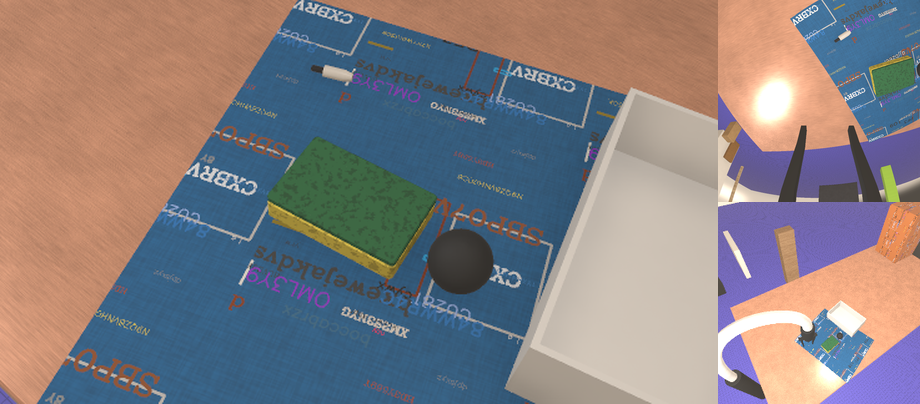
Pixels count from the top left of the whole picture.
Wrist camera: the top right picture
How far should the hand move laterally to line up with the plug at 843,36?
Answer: 1.3in right
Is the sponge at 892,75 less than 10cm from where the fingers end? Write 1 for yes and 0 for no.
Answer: 0
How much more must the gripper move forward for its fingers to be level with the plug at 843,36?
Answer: approximately 5.6in
